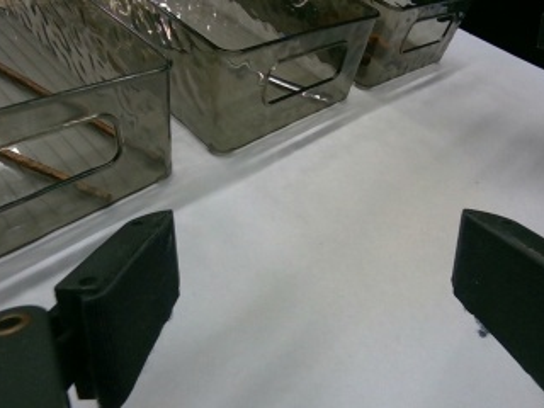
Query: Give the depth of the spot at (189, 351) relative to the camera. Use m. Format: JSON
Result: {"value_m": 0.166}
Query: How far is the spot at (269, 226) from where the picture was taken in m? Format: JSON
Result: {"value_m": 0.221}
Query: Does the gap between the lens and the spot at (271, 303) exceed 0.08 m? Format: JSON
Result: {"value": true}
